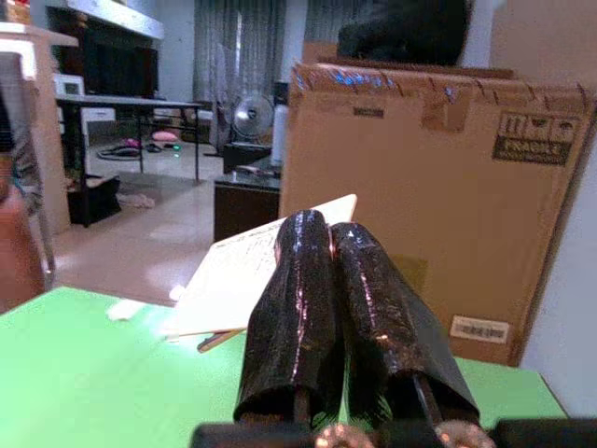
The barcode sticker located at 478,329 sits 47.2 cm from the camera.
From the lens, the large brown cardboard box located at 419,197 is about 44.1 cm away.
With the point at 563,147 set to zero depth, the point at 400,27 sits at 55.1 cm.
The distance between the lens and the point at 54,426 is 30.5 cm.
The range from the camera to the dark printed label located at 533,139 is 40.5 cm.
